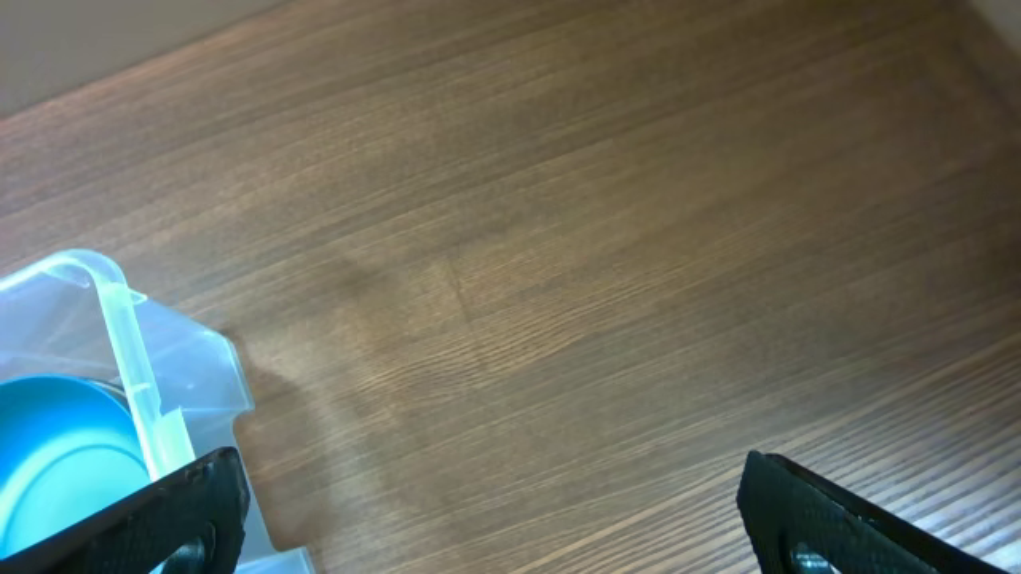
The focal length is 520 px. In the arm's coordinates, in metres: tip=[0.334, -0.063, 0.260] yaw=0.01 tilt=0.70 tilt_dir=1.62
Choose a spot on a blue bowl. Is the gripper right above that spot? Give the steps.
Blue bowl: at (72, 463)
Spot straight below the gripper: (518, 441)
Gap right in the picture ≈ -0.294 m
Gap up in the picture ≈ -0.018 m
Picture right, in the arm's axes = (cos(yaw), sin(yaw)) = (cos(0.01), sin(0.01)) = (1.000, 0.010)
Picture up, in the arm's axes = (-sin(yaw), cos(yaw)) = (-0.010, 1.000)
Move = gap right × picture right + gap up × picture up = -0.294 × (1.000, 0.010) + (-0.018) × (-0.010, 1.000) = (-0.294, -0.021) m
New position = tip + move = (0.334, -0.063) + (-0.294, -0.021) = (0.040, -0.084) m
Distance to move = √((-0.294)² + (-0.021)²) = 0.295 m
Lined up (within 0.02 m)? 0.295 ≥ 0.02, so no
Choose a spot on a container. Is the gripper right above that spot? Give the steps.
Container: at (86, 332)
Spot straight below the gripper: (518, 441)
Gap right in the picture ≈ -0.263 m
Gap up in the picture ≈ 0.062 m
Picture right, in the arm's axes = (cos(yaw), sin(yaw)) = (cos(0.01), sin(0.01)) = (1.000, 0.010)
Picture up, in the arm's axes = (-sin(yaw), cos(yaw)) = (-0.010, 1.000)
Move = gap right × picture right + gap up × picture up = -0.263 × (1.000, 0.010) + 0.062 × (-0.010, 1.000) = (-0.264, 0.059) m
New position = tip + move = (0.334, -0.063) + (-0.264, 0.059) = (0.070, -0.004) m
Distance to move = √((-0.264)² + 0.059²) = 0.271 m
Lined up (within 0.02 m)? 0.271 ≥ 0.02, so no
